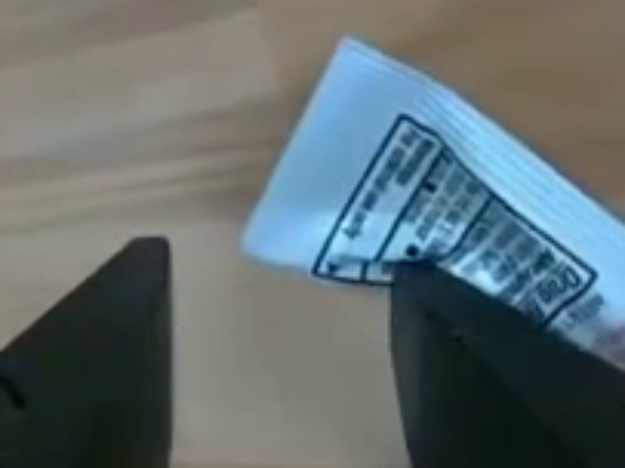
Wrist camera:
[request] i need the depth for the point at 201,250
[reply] The depth is 0.128 m.
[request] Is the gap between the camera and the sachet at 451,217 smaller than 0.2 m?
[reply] Yes
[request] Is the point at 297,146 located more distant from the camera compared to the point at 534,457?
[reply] Yes
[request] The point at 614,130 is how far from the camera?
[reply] I'd say 0.106 m.
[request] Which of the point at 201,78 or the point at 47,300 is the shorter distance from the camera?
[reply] The point at 201,78 is nearer.
